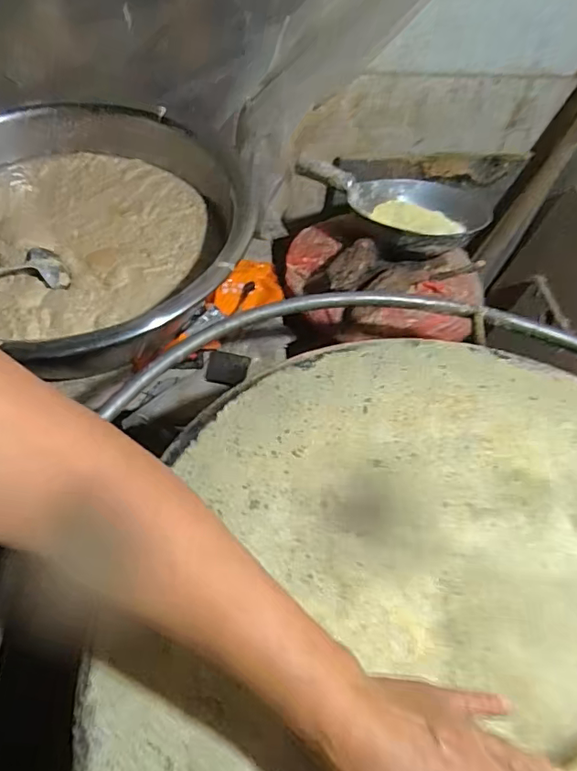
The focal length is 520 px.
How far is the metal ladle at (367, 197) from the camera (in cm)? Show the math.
Edges: (297, 171), (491, 205)
Real size ≈ 35.0 cm
Size in pixels = √((491 - 297)² + (205 - 171)²) = 197 px
Distance = focal length · real size / size in pixels = 520 · 35.0 / 197 = 92.4 cm
